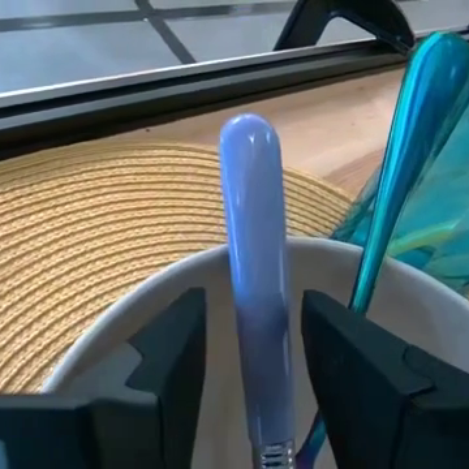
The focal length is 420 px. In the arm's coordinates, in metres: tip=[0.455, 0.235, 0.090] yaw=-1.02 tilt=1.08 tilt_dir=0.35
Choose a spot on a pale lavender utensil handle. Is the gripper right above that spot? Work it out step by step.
Pale lavender utensil handle: pixel (252, 248)
Spot straight below the gripper: (262, 312)
Gap right in the picture ≈ -0.011 m
Gap up in the picture ≈ 0.003 m
Picture right, in the arm's axes = (cos(yaw), sin(yaw)) = (cos(-1.02), sin(-1.02)) = (0.523, -0.852)
Picture up, in the arm's axes = (-sin(yaw), cos(yaw)) = (0.852, 0.523)
Move = gap right × picture right + gap up × picture up = -0.011 × (0.523, -0.852) + 0.003 × (0.852, 0.523) = (-0.003, 0.011) m
Goal = tip + move = (0.455, 0.235) + (-0.003, 0.011) = (0.452, 0.246) m
Length of the move = √((-0.003)² + 0.011²) = 0.011 m
Lined up (within 0.02 m)? 0.011 < 0.02, so yes
